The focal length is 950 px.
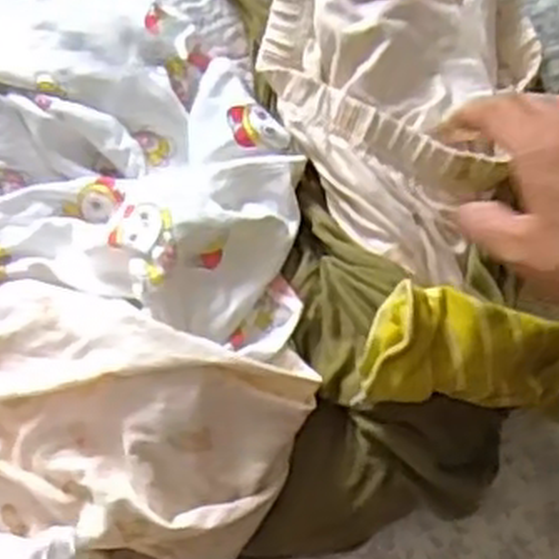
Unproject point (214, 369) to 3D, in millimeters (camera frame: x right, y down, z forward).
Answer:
(-34, 48, 498)

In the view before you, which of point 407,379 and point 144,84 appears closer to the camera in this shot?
point 407,379

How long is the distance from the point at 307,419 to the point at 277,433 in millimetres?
21

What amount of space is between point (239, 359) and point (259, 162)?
0.373 feet

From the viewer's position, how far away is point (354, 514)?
0.53 meters

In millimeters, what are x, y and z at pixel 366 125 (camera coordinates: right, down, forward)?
(49, -86, 543)

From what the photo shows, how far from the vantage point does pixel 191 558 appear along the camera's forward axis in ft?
1.71

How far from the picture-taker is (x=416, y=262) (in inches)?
20.69

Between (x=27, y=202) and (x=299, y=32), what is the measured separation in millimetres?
191

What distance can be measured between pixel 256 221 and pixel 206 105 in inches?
3.03

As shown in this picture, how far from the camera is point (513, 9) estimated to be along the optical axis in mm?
591

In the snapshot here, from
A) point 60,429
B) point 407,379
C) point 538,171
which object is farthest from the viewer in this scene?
point 60,429

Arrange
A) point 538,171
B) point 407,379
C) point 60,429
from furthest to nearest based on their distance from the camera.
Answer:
point 60,429, point 407,379, point 538,171

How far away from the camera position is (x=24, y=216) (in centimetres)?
56.5

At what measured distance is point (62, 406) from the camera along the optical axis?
0.51m

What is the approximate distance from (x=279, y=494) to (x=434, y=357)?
118 millimetres

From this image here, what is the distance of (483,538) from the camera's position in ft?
1.89

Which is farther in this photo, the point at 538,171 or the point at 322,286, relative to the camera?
the point at 322,286

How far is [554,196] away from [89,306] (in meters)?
0.26

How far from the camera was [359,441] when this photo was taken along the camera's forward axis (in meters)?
0.52

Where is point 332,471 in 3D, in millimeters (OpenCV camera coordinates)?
(29, 106, 518)

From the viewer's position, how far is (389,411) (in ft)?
1.69

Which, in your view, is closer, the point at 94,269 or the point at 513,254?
the point at 513,254
